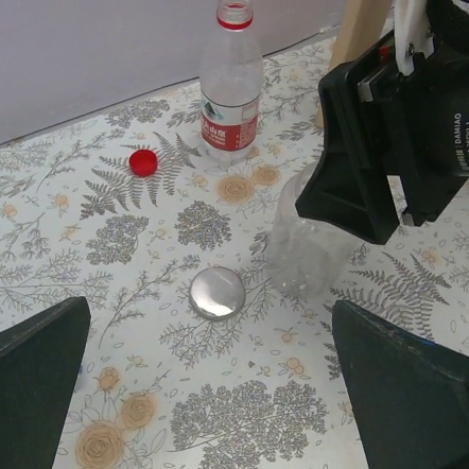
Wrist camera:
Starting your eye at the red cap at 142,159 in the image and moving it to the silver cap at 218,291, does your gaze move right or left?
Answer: Right.
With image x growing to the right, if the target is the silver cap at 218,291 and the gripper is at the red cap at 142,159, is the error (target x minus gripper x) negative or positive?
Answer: Positive.
